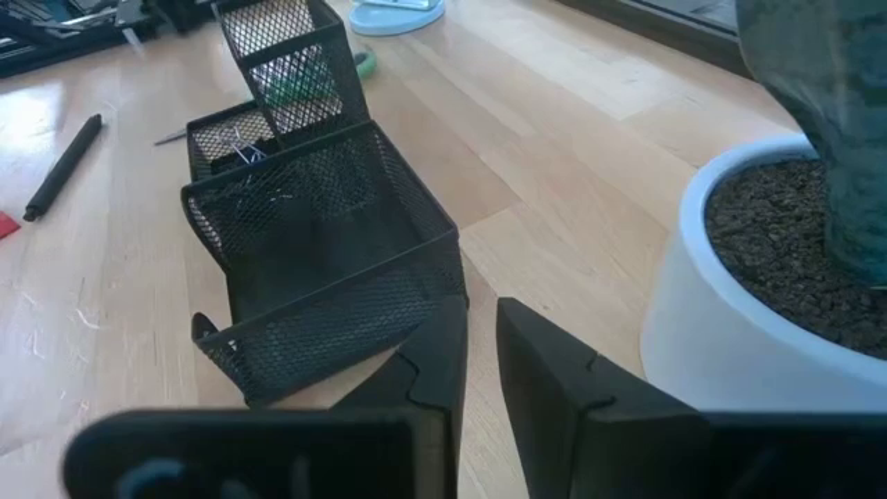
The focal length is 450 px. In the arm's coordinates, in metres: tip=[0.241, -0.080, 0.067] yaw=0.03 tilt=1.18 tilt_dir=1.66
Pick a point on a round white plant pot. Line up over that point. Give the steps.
Round white plant pot: pixel (728, 355)
Going straight down, the gripper lands at: (504, 459)
Gap right in the picture ≈ 0.066 m
Gap up in the picture ≈ 0.004 m
Picture right, in the arm's axes = (cos(yaw), sin(yaw)) = (cos(0.03), sin(0.03)) = (1.000, 0.030)
Picture up, in the arm's axes = (-sin(yaw), cos(yaw)) = (-0.030, 1.000)
Move = gap right × picture right + gap up × picture up = 0.066 × (1.000, 0.030) + 0.004 × (-0.030, 1.000) = (0.066, 0.006) m
Goal = tip + move = (0.241, -0.080) + (0.066, 0.006) = (0.307, -0.074) m
Length of the move = √(0.066² + 0.006²) = 0.066 m
Lined up already (within 0.02 m)? 0.066 ≥ 0.02, so no
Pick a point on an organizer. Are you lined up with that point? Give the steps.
Organizer: pixel (322, 223)
Going straight down, the gripper lands at: (504, 459)
Gap right in the picture ≈ -0.091 m
Gap up in the picture ≈ 0.135 m
Picture right, in the arm's axes = (cos(yaw), sin(yaw)) = (cos(0.03), sin(0.03)) = (1.000, 0.030)
Picture up, in the arm's axes = (-sin(yaw), cos(yaw)) = (-0.030, 1.000)
Move = gap right × picture right + gap up × picture up = -0.091 × (1.000, 0.030) + 0.135 × (-0.030, 1.000) = (-0.095, 0.132) m
Goal = tip + move = (0.241, -0.080) + (-0.095, 0.132) = (0.146, 0.052) m
Length of the move = √((-0.095)² + 0.132²) = 0.163 m
Lined up (within 0.02 m)? 0.163 ≥ 0.02, so no
